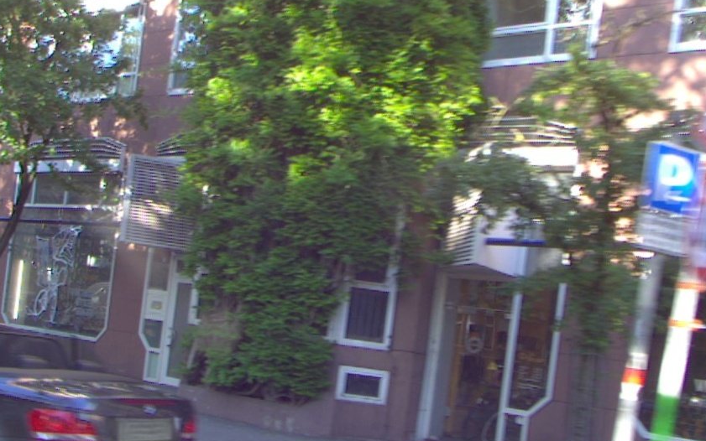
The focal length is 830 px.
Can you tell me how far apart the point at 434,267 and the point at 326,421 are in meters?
2.90

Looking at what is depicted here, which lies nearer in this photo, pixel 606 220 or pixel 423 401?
pixel 606 220

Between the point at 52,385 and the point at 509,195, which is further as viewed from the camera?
the point at 509,195

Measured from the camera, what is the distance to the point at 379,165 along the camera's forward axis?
12462 millimetres

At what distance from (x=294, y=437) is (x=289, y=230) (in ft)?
9.75

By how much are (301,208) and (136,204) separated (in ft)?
15.9

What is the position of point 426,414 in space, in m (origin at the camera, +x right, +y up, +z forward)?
(1.20, -3.01, 13.16)

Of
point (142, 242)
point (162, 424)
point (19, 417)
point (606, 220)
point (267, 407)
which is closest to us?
point (19, 417)

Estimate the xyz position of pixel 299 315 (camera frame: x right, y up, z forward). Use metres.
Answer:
(-0.82, -1.40, 12.62)

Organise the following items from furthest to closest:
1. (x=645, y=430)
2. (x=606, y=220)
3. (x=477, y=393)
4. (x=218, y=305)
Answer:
(x=477, y=393)
(x=218, y=305)
(x=645, y=430)
(x=606, y=220)

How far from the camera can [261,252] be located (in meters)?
13.2

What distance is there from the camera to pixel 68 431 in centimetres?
510

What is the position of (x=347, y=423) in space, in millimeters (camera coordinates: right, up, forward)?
(-74, -2996, 12452)

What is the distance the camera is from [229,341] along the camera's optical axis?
13.2 meters

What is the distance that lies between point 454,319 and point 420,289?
122 cm

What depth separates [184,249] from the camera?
1590cm

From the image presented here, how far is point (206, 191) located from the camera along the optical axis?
567 inches

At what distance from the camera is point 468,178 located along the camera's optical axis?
8707mm

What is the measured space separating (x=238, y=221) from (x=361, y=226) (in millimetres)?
2145

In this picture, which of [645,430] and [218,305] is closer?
[645,430]

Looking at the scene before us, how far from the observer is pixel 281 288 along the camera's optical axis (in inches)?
495

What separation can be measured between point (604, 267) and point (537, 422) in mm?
3989

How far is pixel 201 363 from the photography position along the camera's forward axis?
546 inches
